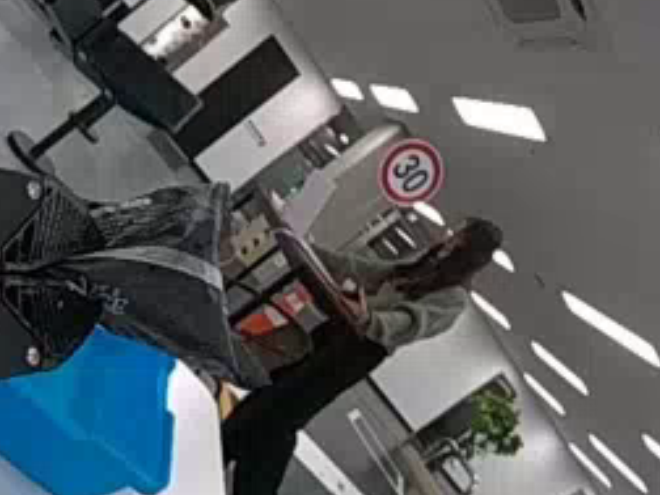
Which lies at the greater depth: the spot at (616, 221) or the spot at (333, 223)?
The spot at (333, 223).
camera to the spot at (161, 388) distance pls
0.53 m.
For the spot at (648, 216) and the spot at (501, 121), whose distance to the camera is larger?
The spot at (501, 121).
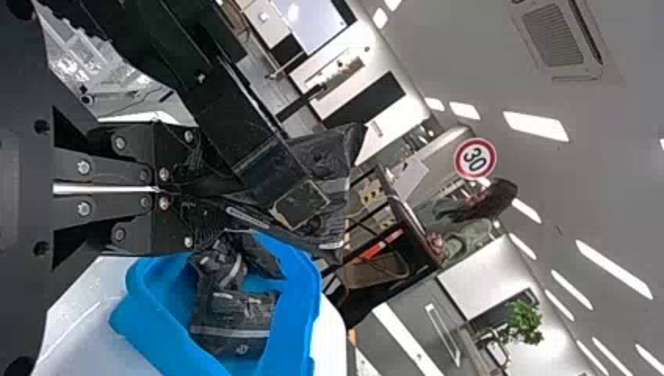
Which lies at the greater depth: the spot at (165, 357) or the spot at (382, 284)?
The spot at (382, 284).
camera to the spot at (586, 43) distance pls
2.41 m.
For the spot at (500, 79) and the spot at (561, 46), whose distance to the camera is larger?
The spot at (500, 79).
